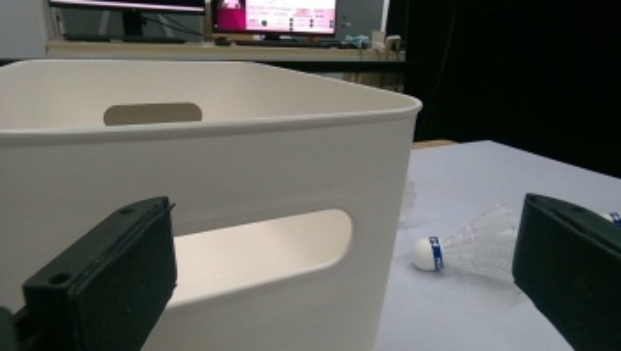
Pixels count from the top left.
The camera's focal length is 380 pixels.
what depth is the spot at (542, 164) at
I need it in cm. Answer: 61.0 centimeters
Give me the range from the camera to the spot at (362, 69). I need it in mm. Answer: 1486 millimeters
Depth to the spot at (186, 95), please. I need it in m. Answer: 0.349 meters
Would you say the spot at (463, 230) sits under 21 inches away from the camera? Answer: yes
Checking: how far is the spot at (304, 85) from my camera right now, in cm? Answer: 27.1 centimeters
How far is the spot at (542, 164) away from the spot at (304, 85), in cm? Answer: 50.7 centimeters
